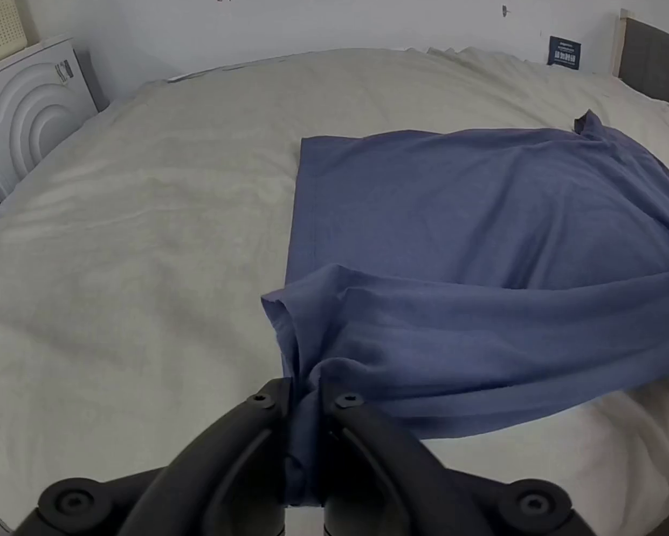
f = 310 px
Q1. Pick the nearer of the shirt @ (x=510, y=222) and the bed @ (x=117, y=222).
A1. the shirt

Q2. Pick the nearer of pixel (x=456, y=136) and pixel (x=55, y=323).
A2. pixel (x=55, y=323)

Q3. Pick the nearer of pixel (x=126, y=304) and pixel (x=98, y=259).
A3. pixel (x=126, y=304)

